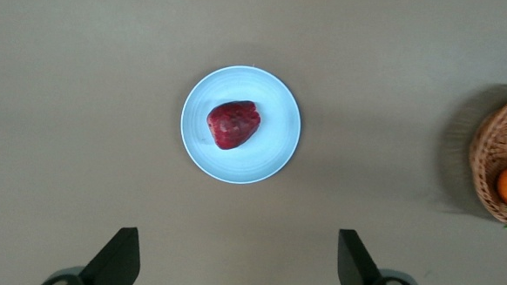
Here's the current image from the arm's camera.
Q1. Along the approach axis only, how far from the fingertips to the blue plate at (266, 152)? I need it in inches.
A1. Around 16.6 in

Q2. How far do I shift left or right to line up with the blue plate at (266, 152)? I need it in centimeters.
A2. Right by 2.1 cm

